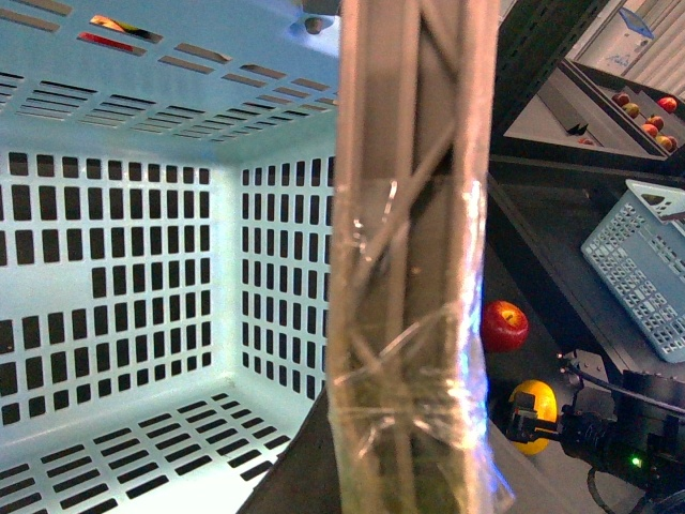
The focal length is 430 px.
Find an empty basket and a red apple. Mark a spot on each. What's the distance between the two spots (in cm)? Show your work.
Empty basket: at (128, 268), depth ≈ 31.7 cm
Red apple: at (504, 324), depth ≈ 68.6 cm
Offset across the image ≈ 43.1 cm
Depth offset = 68.6 - 31.7 = 36.9 cm
Total distance = sqrt(offset across the image^2 + depth offset^2) = sqrt(43.1^2 + 36.9^2) = 56.7 cm
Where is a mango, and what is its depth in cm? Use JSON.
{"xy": [542, 411], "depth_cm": 58.9}
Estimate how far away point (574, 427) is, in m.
0.499
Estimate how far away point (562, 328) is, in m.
0.813
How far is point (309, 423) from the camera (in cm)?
8.9
